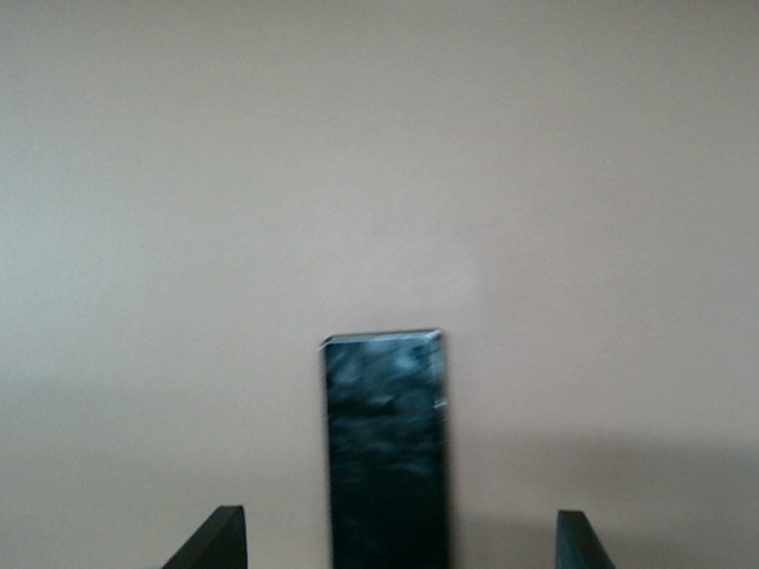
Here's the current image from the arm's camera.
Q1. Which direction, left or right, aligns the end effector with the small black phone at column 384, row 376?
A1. Left

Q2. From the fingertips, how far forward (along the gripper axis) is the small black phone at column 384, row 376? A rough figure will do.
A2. Around 6 inches

